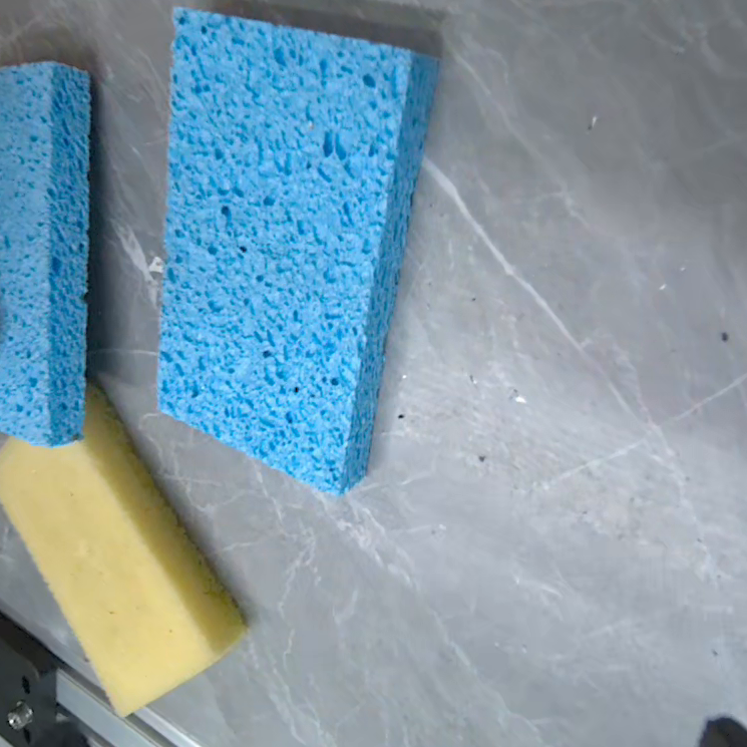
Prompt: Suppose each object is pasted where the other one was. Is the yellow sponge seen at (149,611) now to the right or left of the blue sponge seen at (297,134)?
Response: right

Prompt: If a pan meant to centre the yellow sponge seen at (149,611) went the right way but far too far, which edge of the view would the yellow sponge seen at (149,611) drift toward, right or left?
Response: right

